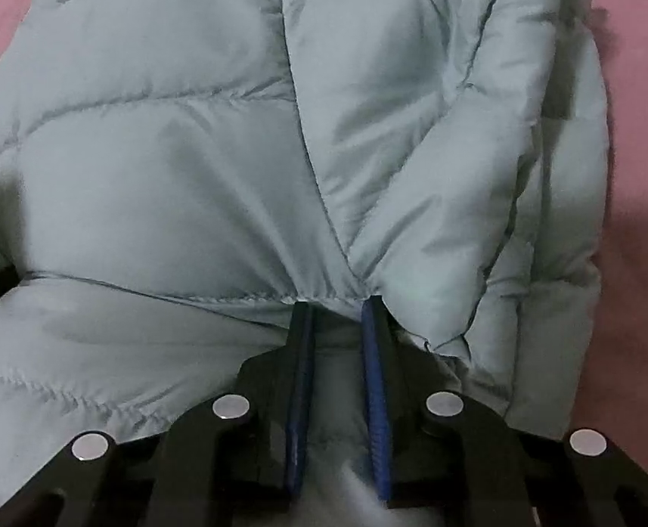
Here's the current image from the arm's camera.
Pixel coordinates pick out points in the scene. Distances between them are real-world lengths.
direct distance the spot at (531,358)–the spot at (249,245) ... 3.0 inches
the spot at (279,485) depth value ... 2.7 inches
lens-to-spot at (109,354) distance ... 4.2 inches
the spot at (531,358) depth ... 4.3 inches
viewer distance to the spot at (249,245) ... 4.5 inches
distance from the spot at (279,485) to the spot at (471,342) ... 2.1 inches
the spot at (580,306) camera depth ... 4.5 inches
